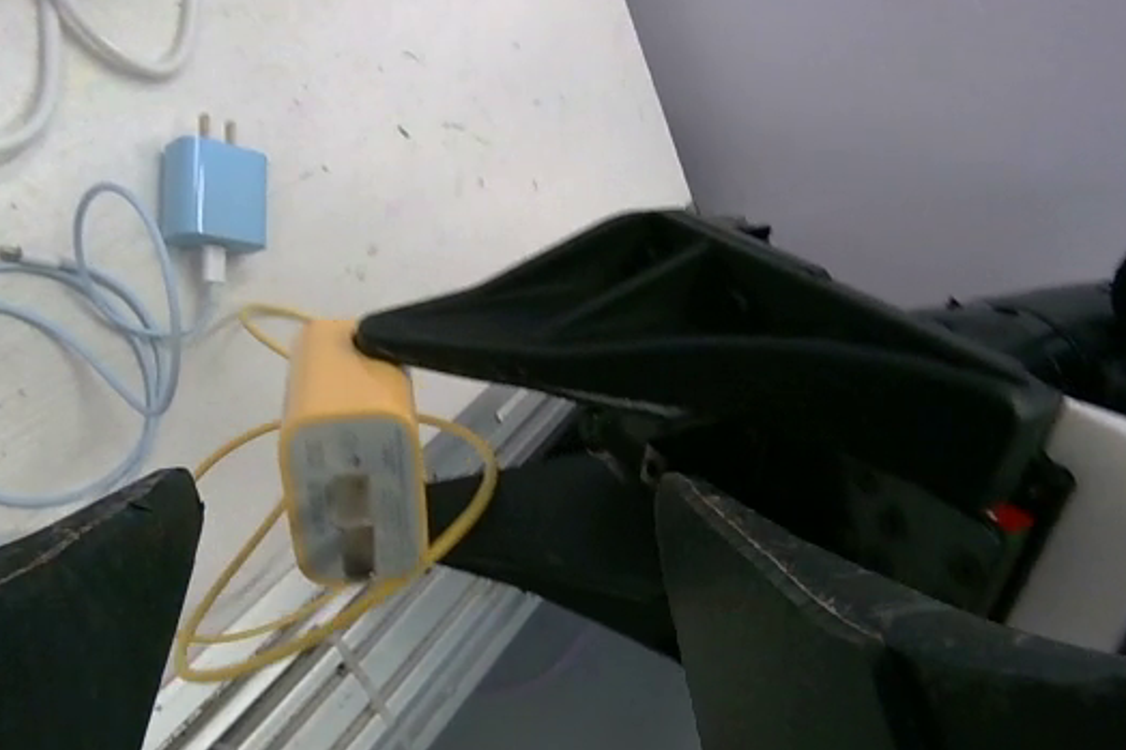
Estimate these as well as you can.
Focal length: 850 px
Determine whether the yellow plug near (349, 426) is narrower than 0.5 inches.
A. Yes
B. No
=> B
